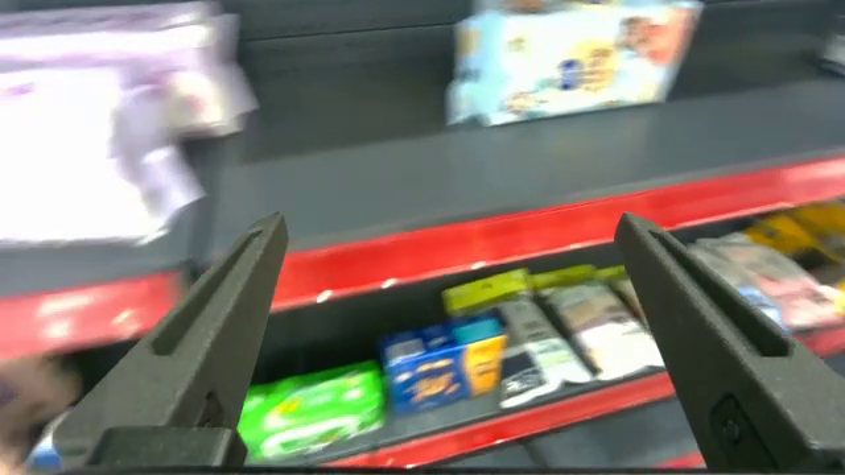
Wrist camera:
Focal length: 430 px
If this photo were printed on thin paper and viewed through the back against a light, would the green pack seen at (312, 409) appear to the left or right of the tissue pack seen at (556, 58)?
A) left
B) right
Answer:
B)
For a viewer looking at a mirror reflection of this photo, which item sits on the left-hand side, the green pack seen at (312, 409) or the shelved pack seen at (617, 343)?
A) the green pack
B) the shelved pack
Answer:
B)
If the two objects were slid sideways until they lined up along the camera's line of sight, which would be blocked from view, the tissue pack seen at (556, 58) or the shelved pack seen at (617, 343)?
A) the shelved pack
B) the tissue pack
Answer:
A)
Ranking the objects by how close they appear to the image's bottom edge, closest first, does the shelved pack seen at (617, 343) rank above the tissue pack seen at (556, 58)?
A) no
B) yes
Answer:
B)
